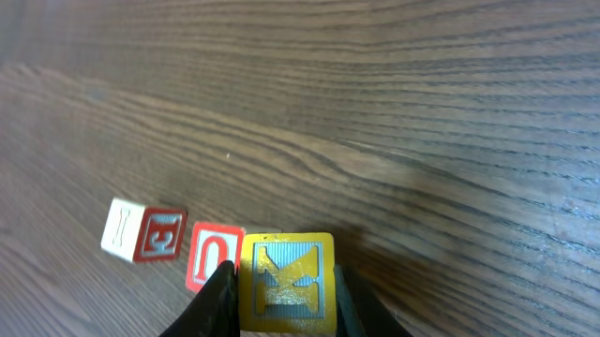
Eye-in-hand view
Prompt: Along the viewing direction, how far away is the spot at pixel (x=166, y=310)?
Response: ~17.7 cm

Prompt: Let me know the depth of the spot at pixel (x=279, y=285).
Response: ~9.0 cm

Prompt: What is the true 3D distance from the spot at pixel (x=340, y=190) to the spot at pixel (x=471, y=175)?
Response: ~5.3 cm

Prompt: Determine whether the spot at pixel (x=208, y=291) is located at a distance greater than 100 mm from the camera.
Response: no

